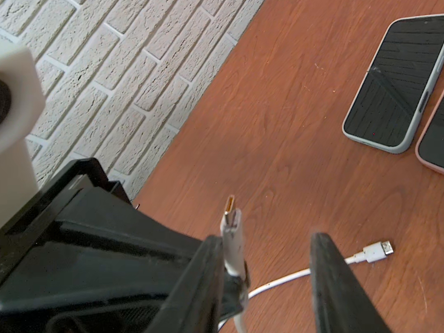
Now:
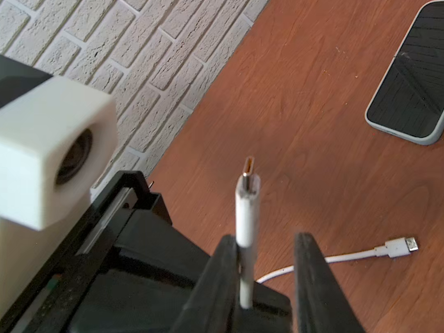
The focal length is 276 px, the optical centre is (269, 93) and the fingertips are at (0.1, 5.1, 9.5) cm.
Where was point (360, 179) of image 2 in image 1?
[340, 189]
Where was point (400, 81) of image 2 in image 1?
[374, 94]
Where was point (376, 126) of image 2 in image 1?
[353, 137]
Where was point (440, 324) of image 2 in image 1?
[415, 324]
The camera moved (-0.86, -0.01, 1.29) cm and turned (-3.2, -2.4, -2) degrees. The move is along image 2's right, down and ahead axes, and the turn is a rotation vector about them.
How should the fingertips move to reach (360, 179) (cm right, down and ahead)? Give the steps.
Same point in image 1: (340, 189)
Lens distortion: small
Without the rotation = (340, 189) rotated by (3.2, 2.4, 2) degrees = (348, 176)
Shift in x = 348 - 360 = -12 px
Pixels from centre = 348 - 269 = 79 px
Depth = (focal length * move right - pixels from centre * move ahead) / shift = (276 * (-0.86) - 79 * 1.29) / (-12) = (-237.36 - 101.91) / (-12) = -339.27 / (-12) = 28.3 cm
Right of the camera ≈ 9.4 cm
Down from the camera ≈ 8.1 cm
Offset = (right, down, depth) - fingertips = (9.4, 8.1, 28.3) - (0.1, 5.1, 9.5) = (9.3, 3.0, 18.8) cm
Between the fingers? no
